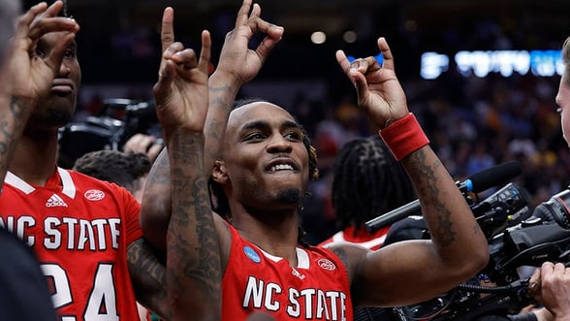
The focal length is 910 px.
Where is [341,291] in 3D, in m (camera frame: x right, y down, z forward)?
(0.19, 0.44, 3.04)

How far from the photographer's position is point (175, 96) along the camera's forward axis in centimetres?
257

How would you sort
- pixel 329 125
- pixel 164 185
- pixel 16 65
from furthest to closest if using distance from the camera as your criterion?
pixel 329 125 → pixel 164 185 → pixel 16 65

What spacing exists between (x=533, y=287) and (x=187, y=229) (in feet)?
3.98

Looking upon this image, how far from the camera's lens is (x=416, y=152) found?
3.01 metres

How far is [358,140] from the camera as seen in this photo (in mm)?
4504

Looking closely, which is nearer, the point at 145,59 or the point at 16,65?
the point at 16,65

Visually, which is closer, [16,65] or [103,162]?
[16,65]

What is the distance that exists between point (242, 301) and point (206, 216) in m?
0.38

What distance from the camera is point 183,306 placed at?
2.53 meters

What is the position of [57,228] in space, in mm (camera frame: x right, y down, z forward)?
(-669, 200, 2707)

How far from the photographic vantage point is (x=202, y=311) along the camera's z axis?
8.29 feet

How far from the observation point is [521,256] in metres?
3.11

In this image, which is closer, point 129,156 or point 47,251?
point 47,251

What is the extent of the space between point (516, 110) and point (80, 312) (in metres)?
14.7

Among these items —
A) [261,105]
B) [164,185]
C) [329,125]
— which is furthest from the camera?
[329,125]

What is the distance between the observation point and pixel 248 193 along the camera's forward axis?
3.10 metres

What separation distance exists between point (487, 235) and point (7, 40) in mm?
2335

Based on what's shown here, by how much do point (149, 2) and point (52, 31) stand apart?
16.1 m

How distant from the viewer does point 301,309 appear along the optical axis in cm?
287

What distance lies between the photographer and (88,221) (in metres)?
2.76

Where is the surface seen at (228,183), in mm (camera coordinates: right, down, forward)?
(-201, 83, 3250)

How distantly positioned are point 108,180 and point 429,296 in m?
1.50
